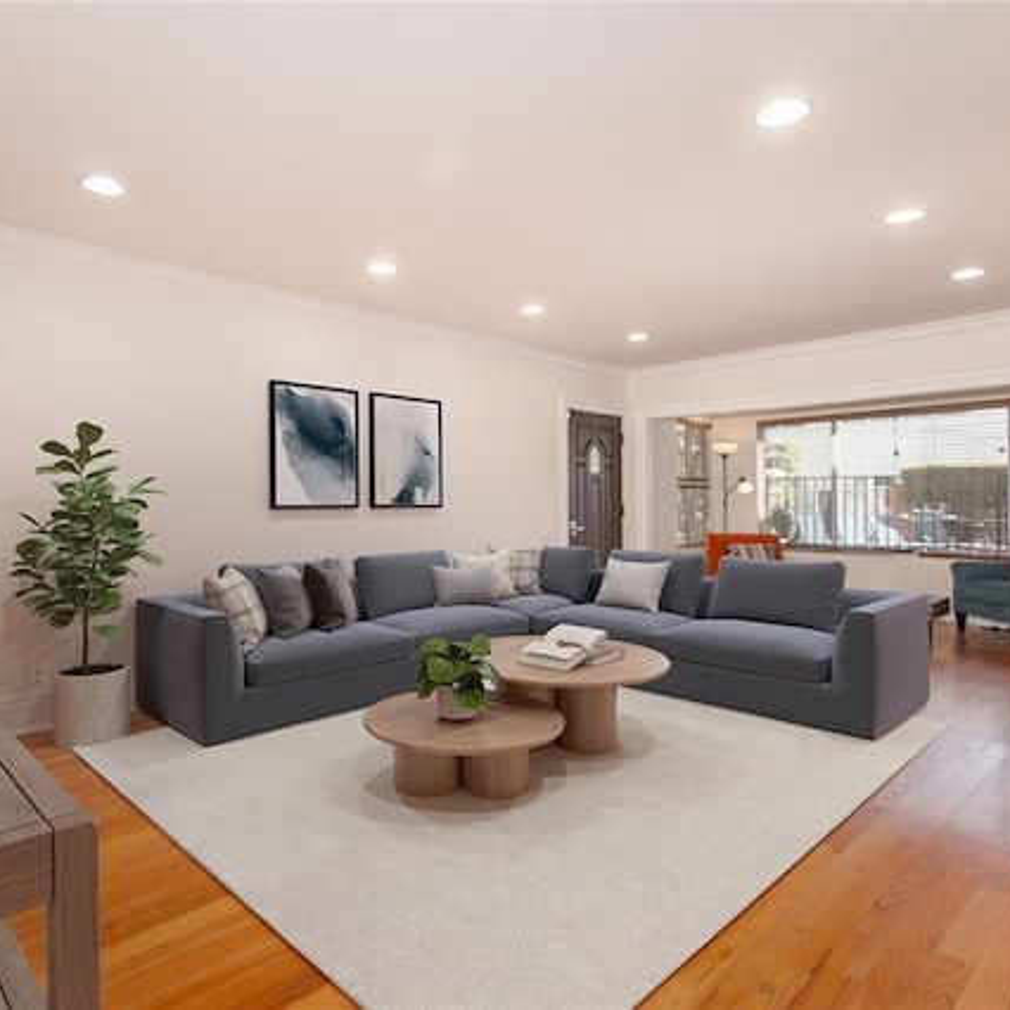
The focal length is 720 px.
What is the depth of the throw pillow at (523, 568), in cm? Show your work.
Edge pixels: (525, 548), (525, 594)
True span ≈ 35.0 cm
Span in the image = 594 - 548 = 46 px
Depth = focal length × true span / span in the image = 720 × 35.0 / 46 = 547.8 cm
